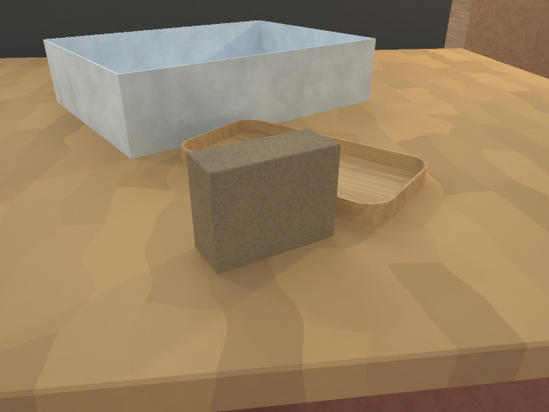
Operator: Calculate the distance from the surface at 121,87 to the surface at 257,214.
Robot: About 9.4in.
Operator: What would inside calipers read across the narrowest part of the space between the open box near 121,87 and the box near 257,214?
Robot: About 7.6in.
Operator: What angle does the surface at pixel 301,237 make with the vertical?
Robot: About 0°.
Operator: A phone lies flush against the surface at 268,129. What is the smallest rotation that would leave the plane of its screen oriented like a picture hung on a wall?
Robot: About 0°.
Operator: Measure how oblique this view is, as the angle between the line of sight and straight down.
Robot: About 62°.
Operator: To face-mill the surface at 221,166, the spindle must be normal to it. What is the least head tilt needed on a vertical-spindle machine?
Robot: About 2°.
